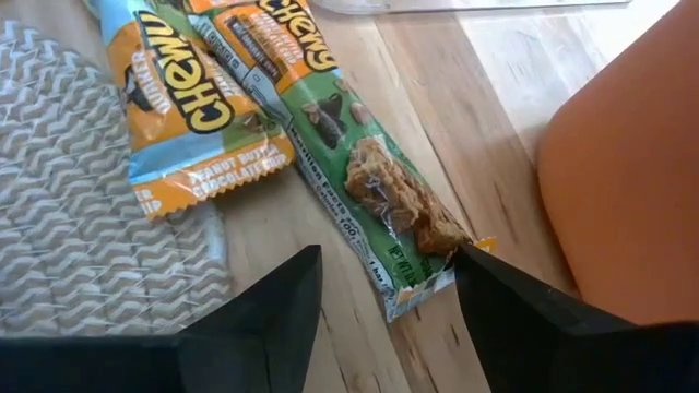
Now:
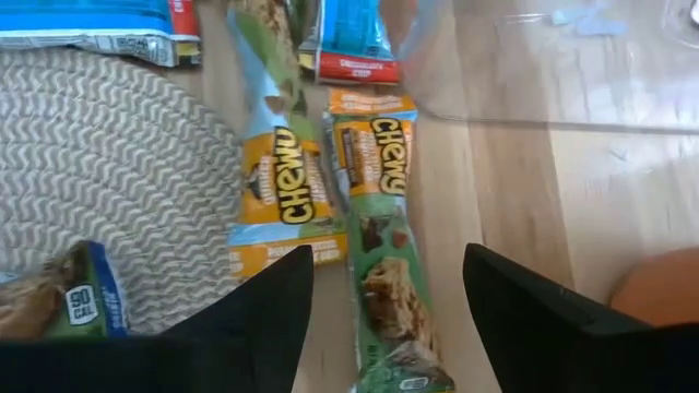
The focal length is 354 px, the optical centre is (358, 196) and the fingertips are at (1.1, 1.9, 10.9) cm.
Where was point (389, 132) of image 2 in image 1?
[284, 8]
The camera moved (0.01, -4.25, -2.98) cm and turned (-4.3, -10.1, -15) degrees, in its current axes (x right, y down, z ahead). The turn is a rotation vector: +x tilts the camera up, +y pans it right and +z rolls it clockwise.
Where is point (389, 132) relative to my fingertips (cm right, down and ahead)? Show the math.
Same point in image 1: (284, 8)
Lens distortion: small
With the camera's turn undone = (284, 8) rotated by (4.3, 10.1, 15) degrees = (401, -31)
Disparity in y = -31 - 132 = -163 px
Pixels from centre = -31 - 196 = -227 px
Depth = (focal length * move down - pixels from centre * move ahead) / disparity = (354 * (-4.25) - (-227) * (-2.98)) / (-163) = (-1504.5 - 676.46) / (-163) = -2180.96 / (-163) = 13.4 cm
Right of the camera = (x - centre x) * depth / focal length = (389 - 358) * 13.4 / 354 = 1.2 cm
Down from the camera = (y - centre y) * depth / focal length = (132 - 196) * 13.4 / 354 = -2.4 cm
Offset = (right, down, depth) - fingertips = (1.2, -2.4, 13.4) - (1.1, 1.9, 10.9) = (0.1, -4.3, 2.5) cm
Between the fingers? no
